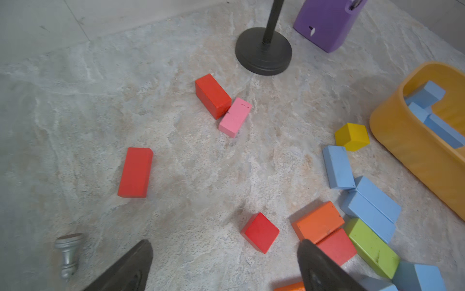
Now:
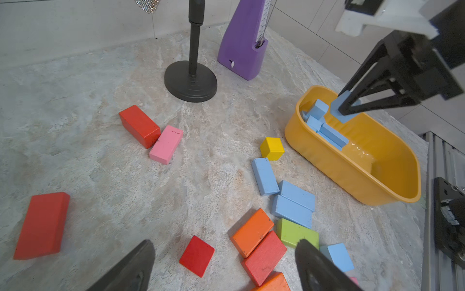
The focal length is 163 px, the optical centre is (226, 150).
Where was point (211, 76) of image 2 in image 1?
[286, 46]
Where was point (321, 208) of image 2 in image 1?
[406, 218]
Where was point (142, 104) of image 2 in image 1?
[213, 74]
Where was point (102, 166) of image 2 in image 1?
[178, 130]
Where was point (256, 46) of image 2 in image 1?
[351, 7]
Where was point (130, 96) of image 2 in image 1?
[202, 65]
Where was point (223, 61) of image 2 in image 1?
[301, 28]
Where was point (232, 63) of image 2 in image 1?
[312, 31]
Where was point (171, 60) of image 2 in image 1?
[243, 27]
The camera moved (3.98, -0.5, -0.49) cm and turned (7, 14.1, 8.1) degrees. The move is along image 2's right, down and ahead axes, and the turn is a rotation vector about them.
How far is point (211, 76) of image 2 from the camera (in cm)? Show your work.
In image 1: (286, 46)
Lens distortion: small, but non-square pixels can throw off triangulation
Estimated depth: about 35.1 cm
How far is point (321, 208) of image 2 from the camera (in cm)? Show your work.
In image 1: (406, 218)
Lens distortion: small, but non-square pixels can throw off triangulation
Estimated depth: about 27.5 cm
